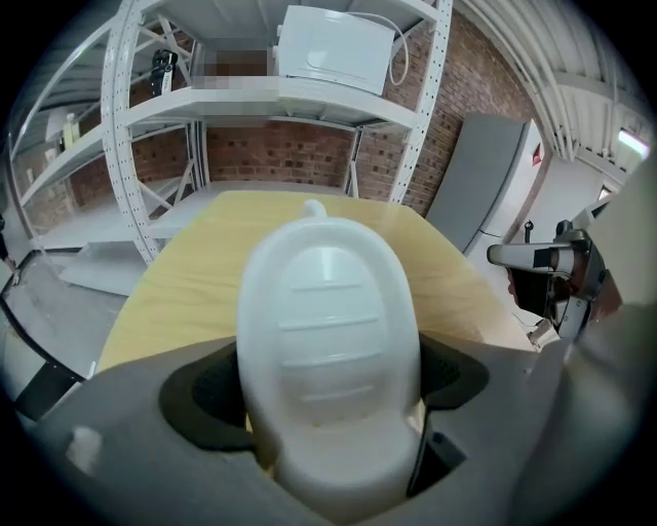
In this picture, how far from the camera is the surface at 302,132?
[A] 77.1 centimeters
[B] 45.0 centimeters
A
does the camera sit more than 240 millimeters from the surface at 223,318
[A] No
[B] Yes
A
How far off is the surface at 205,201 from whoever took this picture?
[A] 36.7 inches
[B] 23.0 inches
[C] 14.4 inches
B
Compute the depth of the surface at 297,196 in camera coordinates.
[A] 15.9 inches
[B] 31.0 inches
A
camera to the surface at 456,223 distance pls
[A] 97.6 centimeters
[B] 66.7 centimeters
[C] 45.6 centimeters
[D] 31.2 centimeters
A
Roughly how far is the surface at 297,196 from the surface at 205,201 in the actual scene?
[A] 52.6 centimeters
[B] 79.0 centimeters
A
